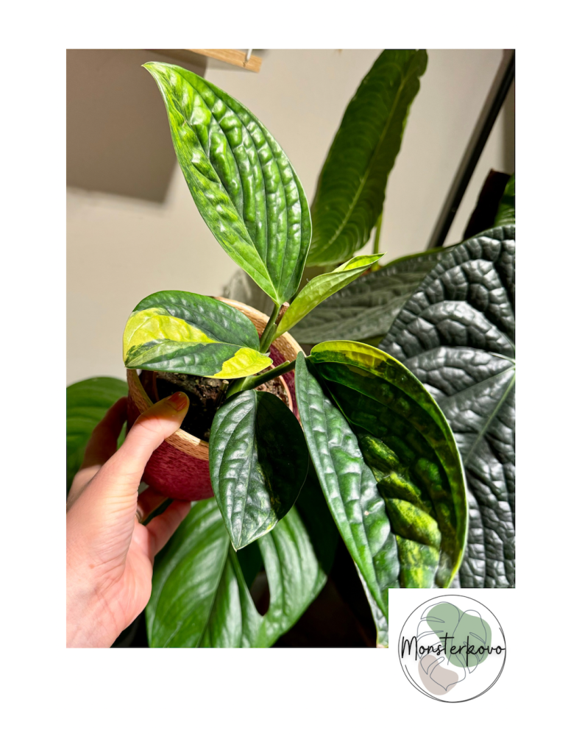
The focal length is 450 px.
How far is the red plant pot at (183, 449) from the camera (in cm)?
44.7
